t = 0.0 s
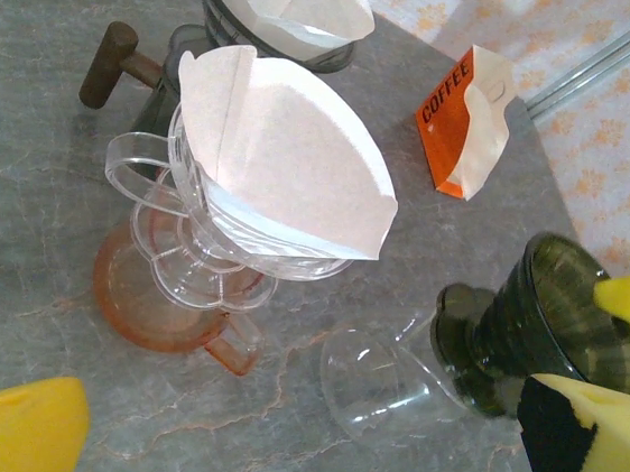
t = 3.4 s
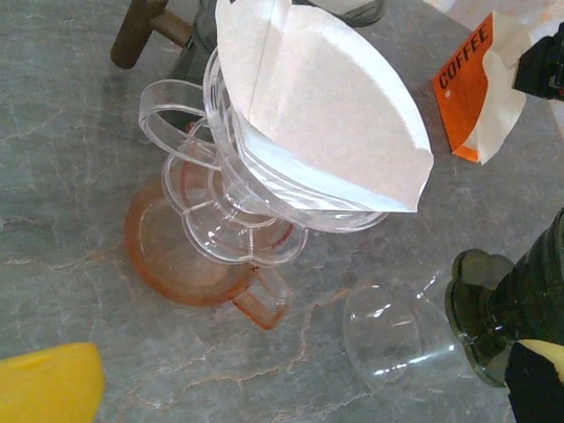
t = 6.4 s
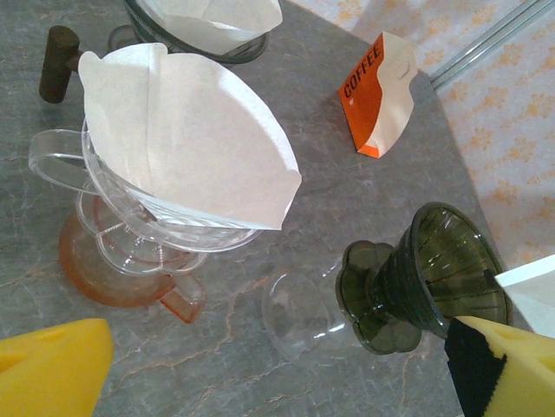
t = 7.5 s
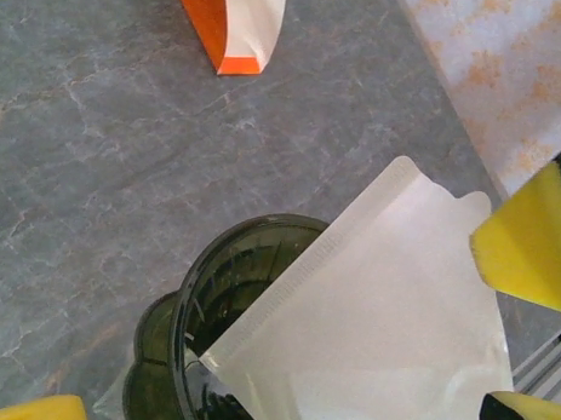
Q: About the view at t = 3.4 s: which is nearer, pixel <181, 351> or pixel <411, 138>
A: Pixel <411, 138>.
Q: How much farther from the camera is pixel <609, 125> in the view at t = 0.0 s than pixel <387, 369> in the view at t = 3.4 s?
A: 47.1 centimetres.
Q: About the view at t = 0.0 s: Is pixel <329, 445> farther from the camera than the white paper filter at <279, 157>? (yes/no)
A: Yes.
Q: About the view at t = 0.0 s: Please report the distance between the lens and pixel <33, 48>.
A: 33.4 centimetres.
